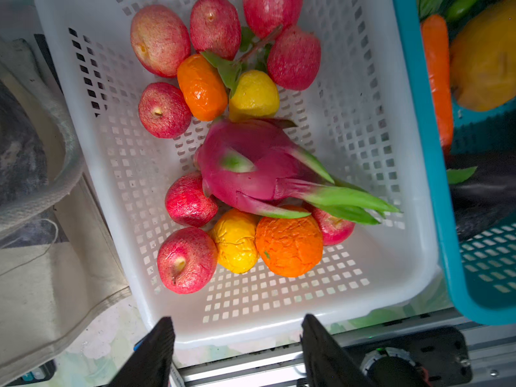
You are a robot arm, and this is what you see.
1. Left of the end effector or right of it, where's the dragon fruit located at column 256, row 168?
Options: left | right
right
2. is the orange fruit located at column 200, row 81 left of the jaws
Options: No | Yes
Yes
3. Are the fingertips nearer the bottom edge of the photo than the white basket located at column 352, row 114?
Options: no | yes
yes
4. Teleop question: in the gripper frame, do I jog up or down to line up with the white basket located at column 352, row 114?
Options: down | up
up
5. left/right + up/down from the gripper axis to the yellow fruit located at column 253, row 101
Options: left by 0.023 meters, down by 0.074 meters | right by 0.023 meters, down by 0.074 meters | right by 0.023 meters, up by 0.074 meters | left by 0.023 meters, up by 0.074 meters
right by 0.023 meters, up by 0.074 meters
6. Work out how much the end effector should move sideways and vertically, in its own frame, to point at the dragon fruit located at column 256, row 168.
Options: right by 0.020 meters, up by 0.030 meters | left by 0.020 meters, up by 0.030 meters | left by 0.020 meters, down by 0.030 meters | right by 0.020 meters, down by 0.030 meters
right by 0.020 meters, up by 0.030 meters
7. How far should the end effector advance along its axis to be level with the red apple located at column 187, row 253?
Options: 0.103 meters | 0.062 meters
0.103 meters
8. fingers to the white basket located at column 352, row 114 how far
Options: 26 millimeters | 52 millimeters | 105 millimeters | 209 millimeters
209 millimeters
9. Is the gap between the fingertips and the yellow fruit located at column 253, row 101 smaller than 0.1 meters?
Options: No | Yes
No
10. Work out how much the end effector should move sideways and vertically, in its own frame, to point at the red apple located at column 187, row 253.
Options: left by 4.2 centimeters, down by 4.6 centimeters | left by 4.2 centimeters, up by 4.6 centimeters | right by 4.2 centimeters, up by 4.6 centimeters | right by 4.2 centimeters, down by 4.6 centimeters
left by 4.2 centimeters, down by 4.6 centimeters
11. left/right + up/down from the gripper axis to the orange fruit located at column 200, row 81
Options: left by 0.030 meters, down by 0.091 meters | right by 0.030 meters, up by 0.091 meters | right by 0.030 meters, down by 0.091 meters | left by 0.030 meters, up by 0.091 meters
left by 0.030 meters, up by 0.091 meters
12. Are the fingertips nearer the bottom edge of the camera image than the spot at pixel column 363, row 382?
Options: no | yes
no
